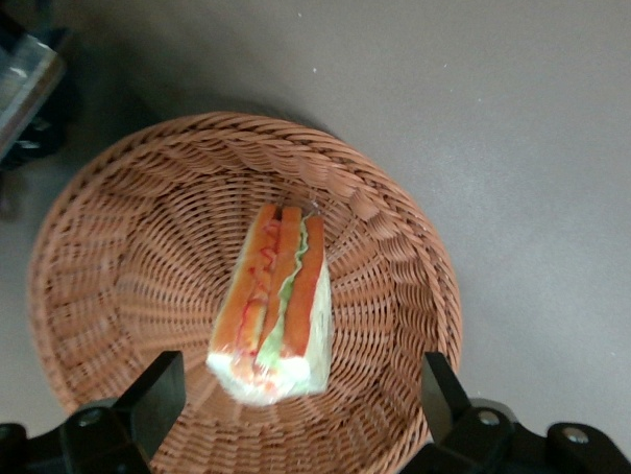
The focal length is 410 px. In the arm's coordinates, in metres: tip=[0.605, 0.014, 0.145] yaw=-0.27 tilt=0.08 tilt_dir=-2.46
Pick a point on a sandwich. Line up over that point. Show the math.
Sandwich: at (273, 304)
Spot straight below the gripper: (316, 309)
Offset right in the image ≈ -0.020 m
Offset up in the image ≈ 0.007 m
Image right, in the arm's axes = (cos(yaw), sin(yaw)) = (cos(-0.27), sin(-0.27)) = (0.964, -0.267)
Image up, in the arm's axes = (-sin(yaw), cos(yaw)) = (0.267, 0.964)
Move = offset right * image right + offset up * image up = -0.020 * (0.964, -0.267) + 0.007 * (0.267, 0.964) = (-0.017, 0.012) m
Target = tip + move = (0.605, 0.014) + (-0.017, 0.012) = (0.588, 0.026) m
Distance to move = sqrt((-0.017)^2 + 0.012^2) = 0.021 m
Lined up already (within 0.02 m)? 0.021 >= 0.02, so no
